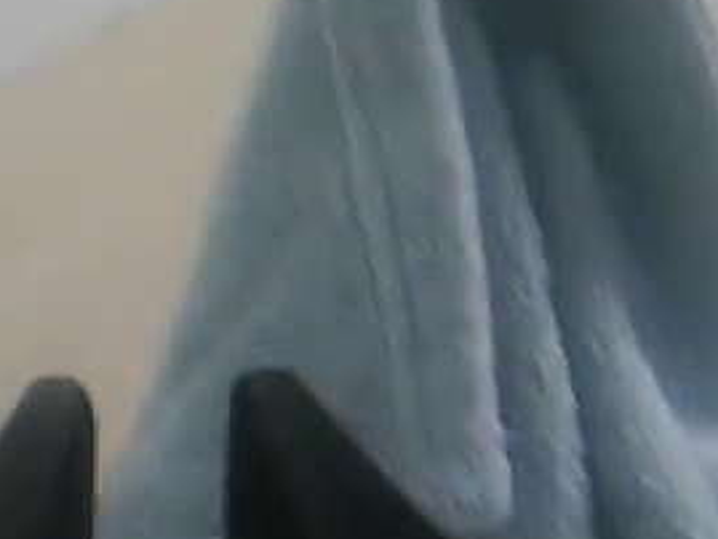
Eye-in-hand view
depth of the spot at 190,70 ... 62.7 cm
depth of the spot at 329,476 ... 9.7 cm
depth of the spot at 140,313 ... 50.6 cm
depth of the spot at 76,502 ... 9.5 cm
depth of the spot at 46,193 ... 57.7 cm
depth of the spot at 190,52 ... 63.9 cm
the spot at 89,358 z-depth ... 49.4 cm
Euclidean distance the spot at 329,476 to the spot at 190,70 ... 54.7 cm
